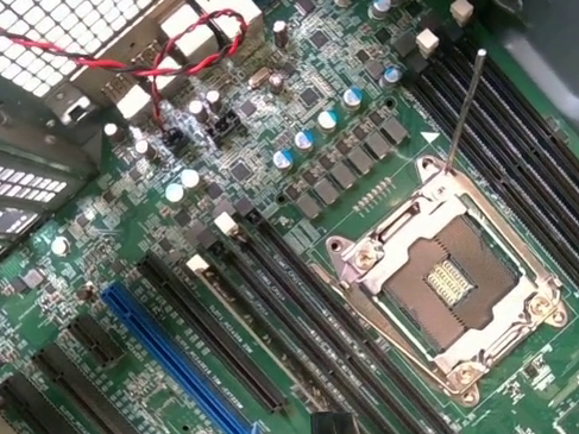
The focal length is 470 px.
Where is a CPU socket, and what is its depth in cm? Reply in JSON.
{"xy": [459, 289], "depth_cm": 21.7}
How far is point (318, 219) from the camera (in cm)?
21.5
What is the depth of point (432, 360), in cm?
21.2
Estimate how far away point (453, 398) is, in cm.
21.7
